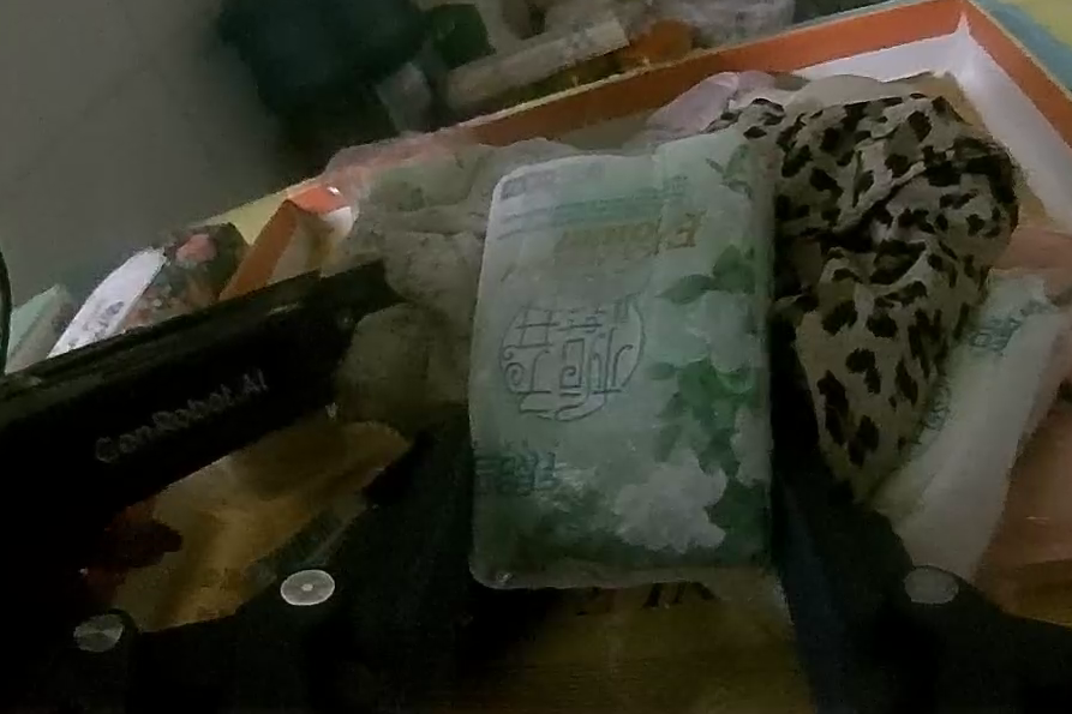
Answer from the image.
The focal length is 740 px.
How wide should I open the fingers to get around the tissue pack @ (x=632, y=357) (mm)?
48 mm

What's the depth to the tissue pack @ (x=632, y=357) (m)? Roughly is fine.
0.11 m

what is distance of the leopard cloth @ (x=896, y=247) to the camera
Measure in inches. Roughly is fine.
5 in

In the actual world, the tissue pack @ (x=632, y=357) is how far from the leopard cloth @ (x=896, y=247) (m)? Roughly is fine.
0.05 m

